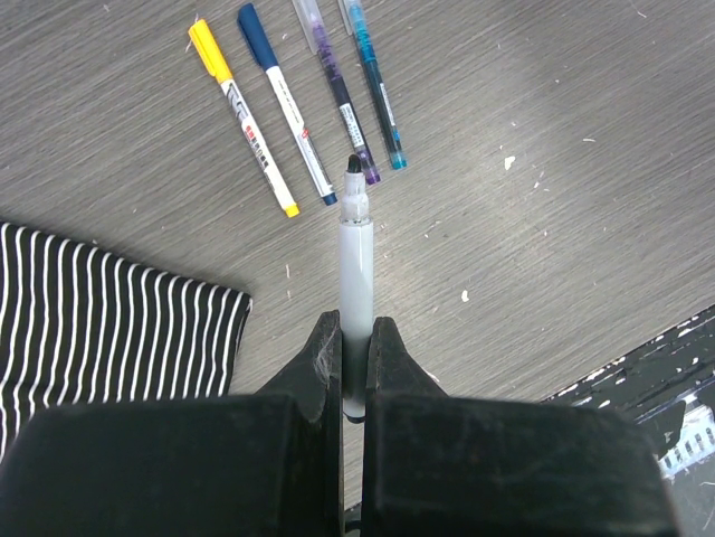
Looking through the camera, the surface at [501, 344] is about 35 cm away.
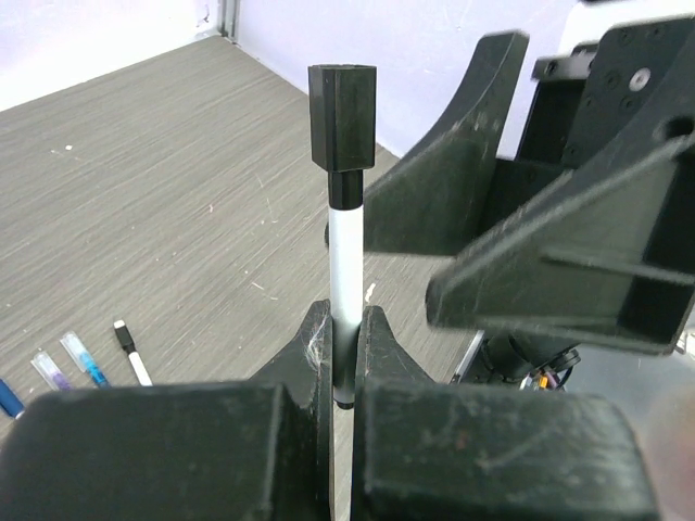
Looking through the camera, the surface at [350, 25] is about 72 cm away.
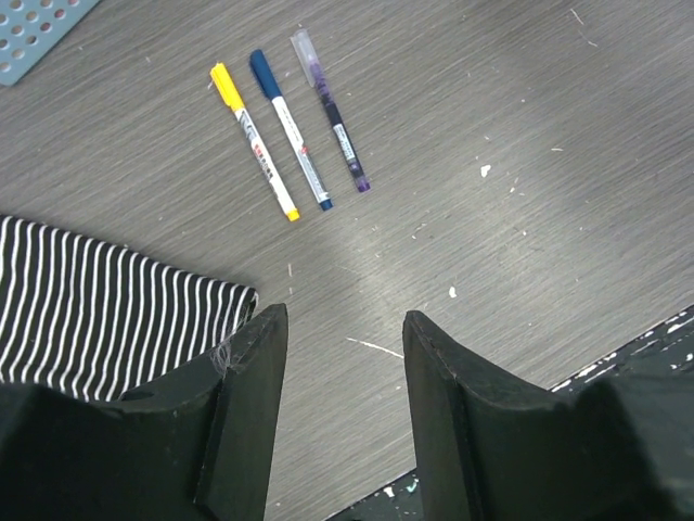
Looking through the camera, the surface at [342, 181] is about 36 cm away.
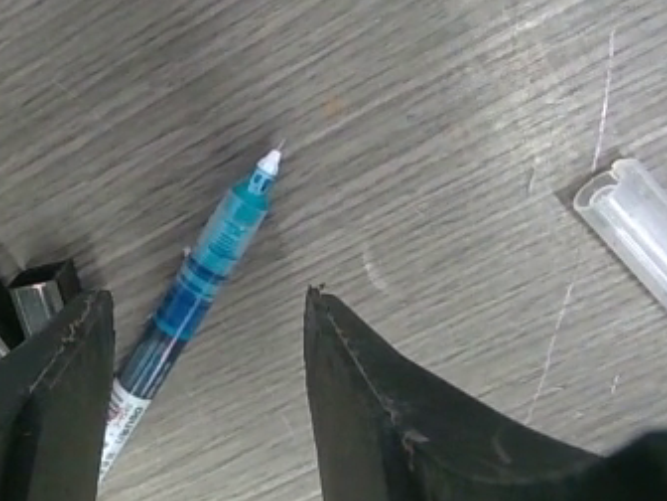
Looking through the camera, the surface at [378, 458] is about 8 cm away.
